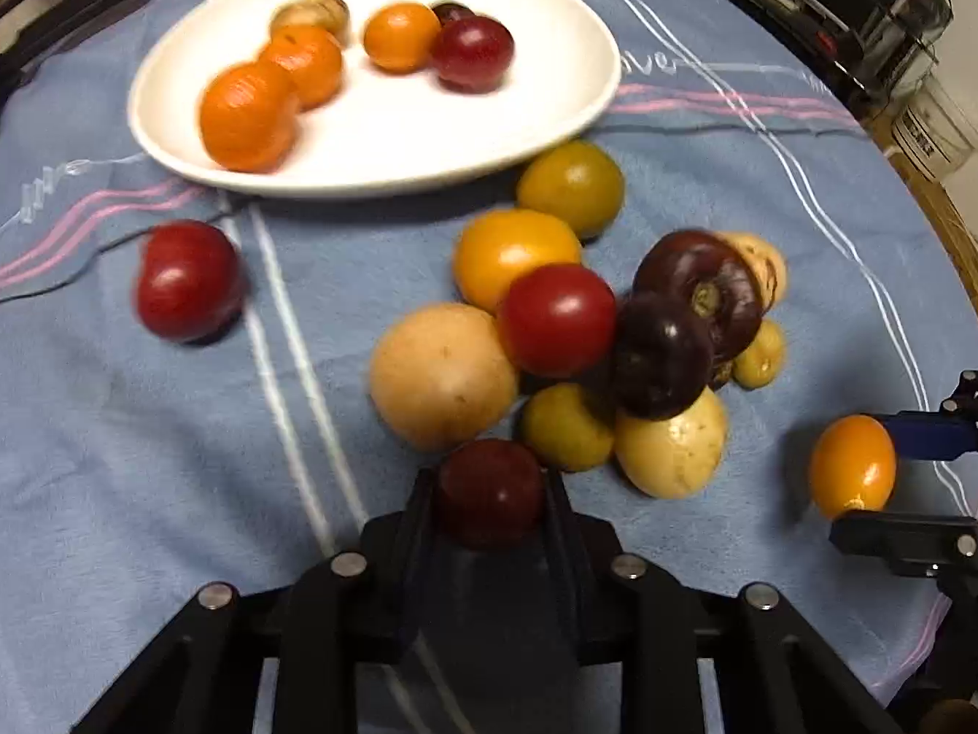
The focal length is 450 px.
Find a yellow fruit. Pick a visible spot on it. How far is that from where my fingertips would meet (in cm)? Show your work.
Where the fingertips would meet: pixel (485, 483), depth ≈ 13.1 cm
Yellow fruit: pixel (500, 244), depth ≈ 13.3 cm
Forward = object depth − fingertip depth = 13.3 − 13.1 = 0.2 cm
Right of the fingertips ≈ 0.5 cm
Down from the fingertips ≈ -7.2 cm
Total distance = √(forward² + right² + down²) = √(0.2² + 0.5² + (-7.2)²) = 7.2 cm
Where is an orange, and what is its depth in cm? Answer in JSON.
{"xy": [249, 106], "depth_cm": 12.5}
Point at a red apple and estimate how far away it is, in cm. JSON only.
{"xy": [192, 284], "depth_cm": 11.6}
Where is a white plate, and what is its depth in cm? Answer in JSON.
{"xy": [391, 132], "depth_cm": 17.4}
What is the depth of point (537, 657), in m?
0.116
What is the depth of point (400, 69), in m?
0.190
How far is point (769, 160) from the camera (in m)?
0.217
